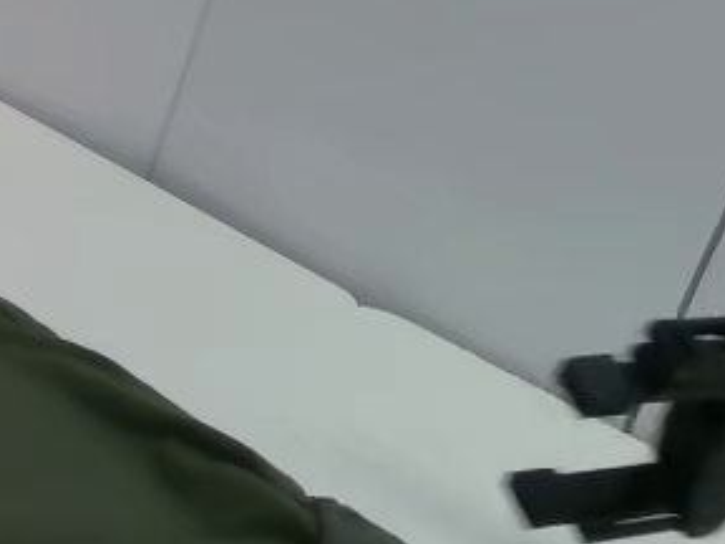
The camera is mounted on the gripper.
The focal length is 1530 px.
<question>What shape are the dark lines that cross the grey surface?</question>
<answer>Thin and straight</answer>
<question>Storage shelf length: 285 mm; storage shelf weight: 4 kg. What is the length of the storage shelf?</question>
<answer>285 mm</answer>
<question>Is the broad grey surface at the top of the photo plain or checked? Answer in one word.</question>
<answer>Plain</answer>
<question>Of the spot at <270, 429> and the spot at <519, 313>, which lies nearer to the camera? Answer in a sentence.</question>
<answer>Of the spot at <519, 313> and the spot at <270, 429>, the one nearer the lens is the spot at <270, 429>.</answer>
<question>How far away does the spot at <436, 444> sit from the point where this was shot? Answer in a sentence.</question>
<answer>The spot at <436, 444> has a depth from the camera of 75.5 cm.</answer>
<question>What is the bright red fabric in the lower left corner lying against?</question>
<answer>The fabric is dark green, not red; it's against a white surface.</answer>
<question>Find the distance between the spot at <172, 144> and the camera. Answer in a sentence.</question>
<answer>Along the camera's viewing axis, the spot at <172, 144> is 102.7 cm out.</answer>
